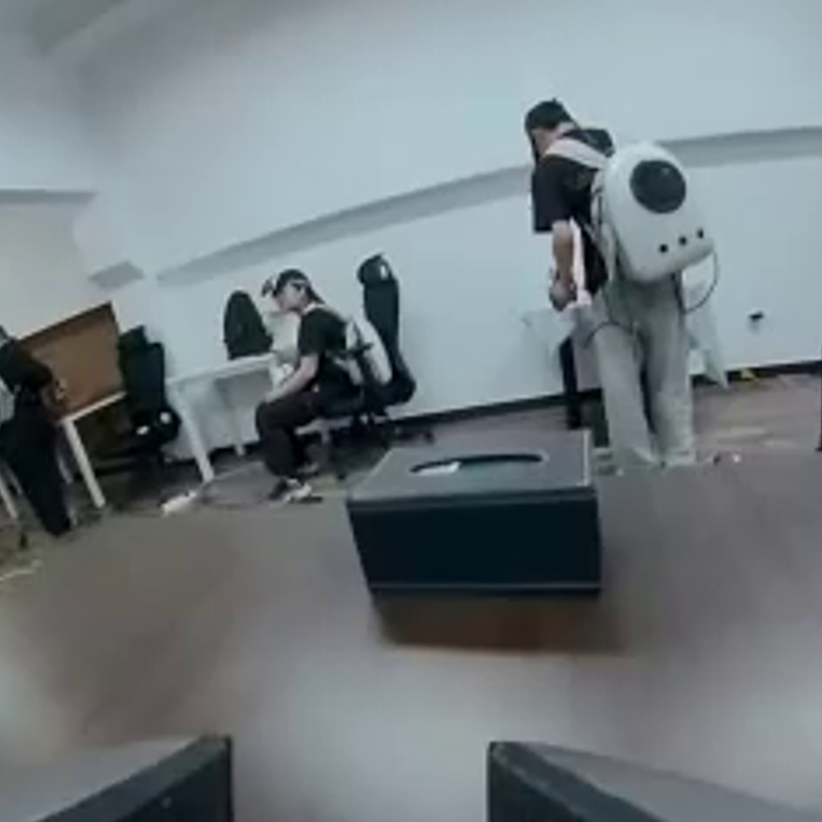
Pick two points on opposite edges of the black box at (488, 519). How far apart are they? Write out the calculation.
Real size ≈ 20.4 cm
Endpoints: (352, 526), (600, 514)
Size in pixels = √((600 − 352)² + (526 − 514)²) = 248 px
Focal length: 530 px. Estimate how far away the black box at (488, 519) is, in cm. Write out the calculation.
Distance = focal length × real size / size in pixels = 530 × 20.4 / 248 = 43.6 cm
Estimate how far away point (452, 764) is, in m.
0.302
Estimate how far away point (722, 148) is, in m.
2.552
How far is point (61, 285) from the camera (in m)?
4.068
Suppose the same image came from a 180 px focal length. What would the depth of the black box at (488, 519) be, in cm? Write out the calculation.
Distance = focal length × real size / size in pixels = 180 × 20.4 / 248 = 14.8 cm
